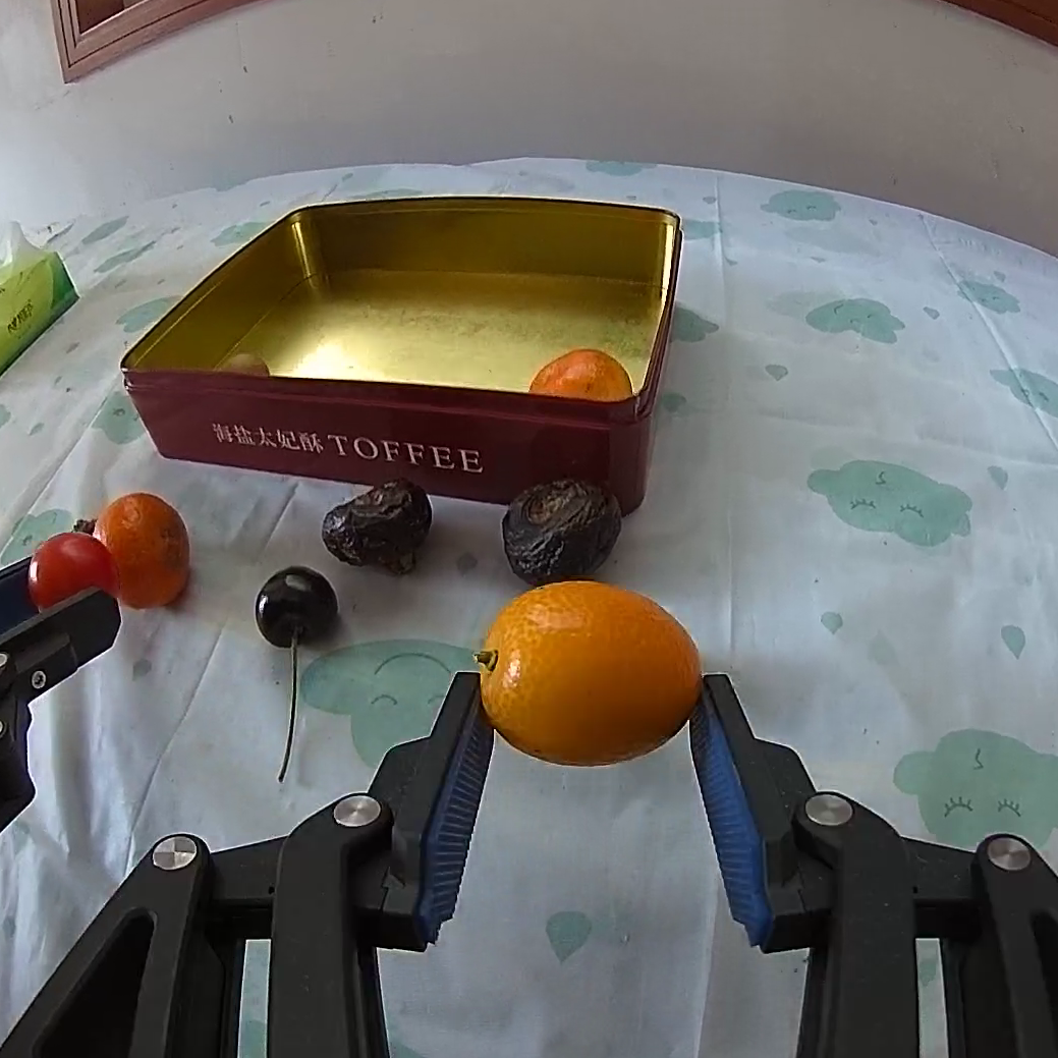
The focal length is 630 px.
- How far is it from the orange kumquat @ (x=592, y=686) over to the table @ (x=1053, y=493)?
- My estimate is 26.3 cm.
- I'm curious how wide the orange kumquat is.
- 4.0 cm or so.
